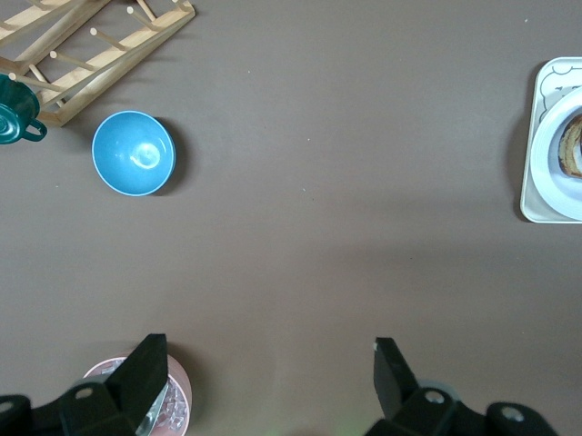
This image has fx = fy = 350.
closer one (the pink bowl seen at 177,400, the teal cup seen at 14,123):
The teal cup
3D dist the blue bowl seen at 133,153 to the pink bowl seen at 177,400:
44.8 centimeters
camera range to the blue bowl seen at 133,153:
59.8 centimeters
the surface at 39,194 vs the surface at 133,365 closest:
The surface at 133,365
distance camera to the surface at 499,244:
61.8 centimeters
